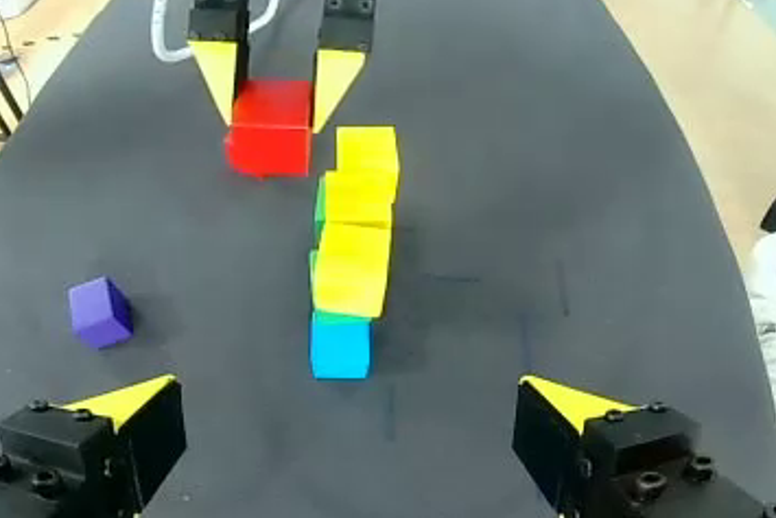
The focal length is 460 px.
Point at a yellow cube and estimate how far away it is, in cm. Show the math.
Pixel: (355, 254)
Opposite edges: (345, 313), (357, 226)
Apparent span = sqrt((357 - 345)^2 + (313 - 226)^2) = 88 px
Physical span: about 3.8 cm
Depth = focal length * physical span / apparent span = 460 * 3.8 / 88 = 19.9 cm
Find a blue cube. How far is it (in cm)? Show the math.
Pixel: (339, 346)
Opposite edges: (311, 345), (370, 345)
Apparent span = 370 - 311 = 59 px
Physical span: about 3.1 cm
Depth = focal length * physical span / apparent span = 460 * 3.1 / 59 = 24.2 cm
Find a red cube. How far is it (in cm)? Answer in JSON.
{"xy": [272, 119], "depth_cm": 17.4}
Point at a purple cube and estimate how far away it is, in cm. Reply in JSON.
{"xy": [101, 320], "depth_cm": 23.2}
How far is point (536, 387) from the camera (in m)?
0.094
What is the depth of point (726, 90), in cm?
177.7
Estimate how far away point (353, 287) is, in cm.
19.2
